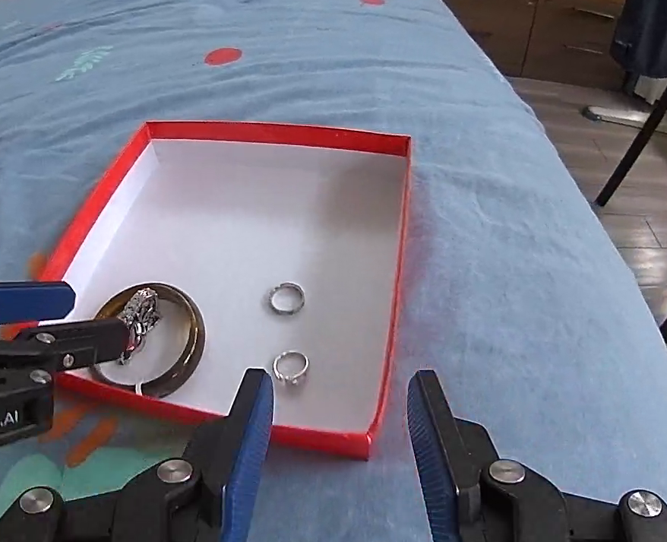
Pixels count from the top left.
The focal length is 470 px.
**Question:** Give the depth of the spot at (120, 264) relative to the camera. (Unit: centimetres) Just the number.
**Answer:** 28.8

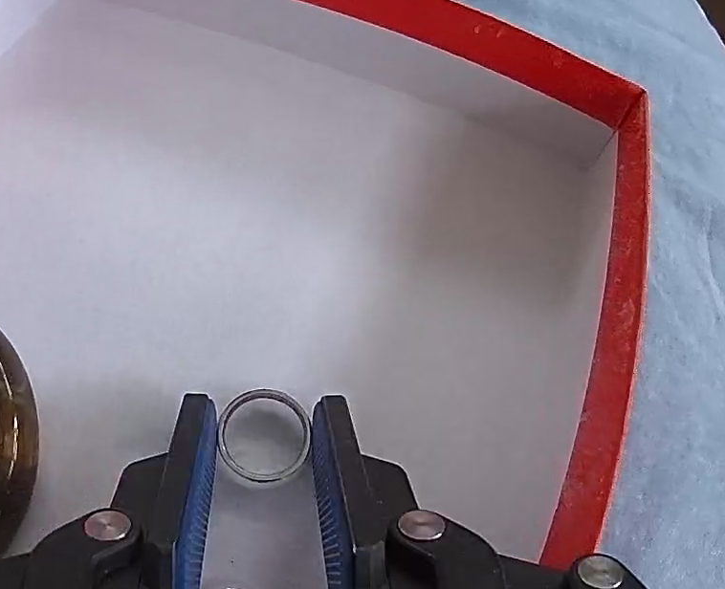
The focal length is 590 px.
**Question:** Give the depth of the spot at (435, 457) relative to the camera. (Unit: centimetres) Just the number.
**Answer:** 12.6

